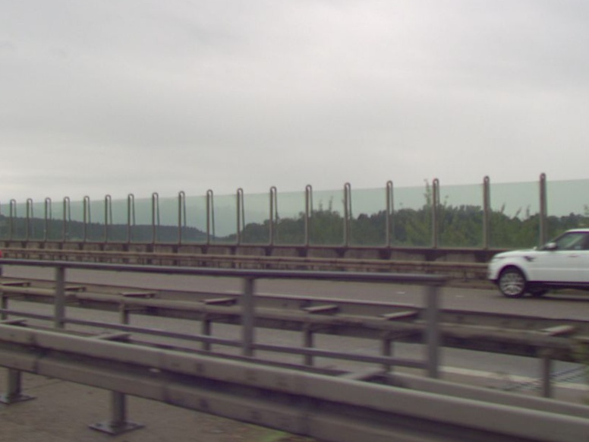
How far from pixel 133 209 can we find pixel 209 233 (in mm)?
6136

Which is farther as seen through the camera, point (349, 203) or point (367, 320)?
point (349, 203)

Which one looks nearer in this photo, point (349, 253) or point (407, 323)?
point (407, 323)

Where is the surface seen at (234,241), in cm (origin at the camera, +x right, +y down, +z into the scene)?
(-275, 90, 3419)

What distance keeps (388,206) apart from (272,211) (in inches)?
236

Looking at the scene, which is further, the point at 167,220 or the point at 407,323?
the point at 167,220

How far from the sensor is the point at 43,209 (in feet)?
146

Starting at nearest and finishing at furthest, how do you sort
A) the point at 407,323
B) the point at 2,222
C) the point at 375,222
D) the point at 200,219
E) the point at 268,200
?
the point at 407,323, the point at 375,222, the point at 268,200, the point at 200,219, the point at 2,222

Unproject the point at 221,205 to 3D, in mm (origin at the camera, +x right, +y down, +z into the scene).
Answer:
(-3410, -695, 34900)

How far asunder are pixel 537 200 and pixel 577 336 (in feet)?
47.2

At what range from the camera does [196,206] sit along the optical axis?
36.0 m

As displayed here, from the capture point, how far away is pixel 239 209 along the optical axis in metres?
34.3

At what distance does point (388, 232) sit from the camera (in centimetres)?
2908

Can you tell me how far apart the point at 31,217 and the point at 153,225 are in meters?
12.1

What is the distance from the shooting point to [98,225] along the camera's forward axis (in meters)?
40.8

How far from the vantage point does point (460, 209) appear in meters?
27.2

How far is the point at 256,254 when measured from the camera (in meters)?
33.2

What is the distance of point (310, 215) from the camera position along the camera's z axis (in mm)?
31770

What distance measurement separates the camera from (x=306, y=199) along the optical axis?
31.7 metres

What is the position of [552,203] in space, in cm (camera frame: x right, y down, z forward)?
(845, -57, 2515)

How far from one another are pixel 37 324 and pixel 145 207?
87.3ft

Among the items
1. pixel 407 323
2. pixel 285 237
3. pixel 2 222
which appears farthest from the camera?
pixel 2 222

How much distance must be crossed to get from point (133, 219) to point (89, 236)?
4.19m
